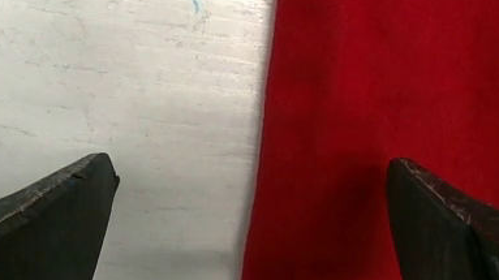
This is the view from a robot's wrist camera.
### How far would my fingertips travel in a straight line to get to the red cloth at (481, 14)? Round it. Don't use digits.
Eight centimetres

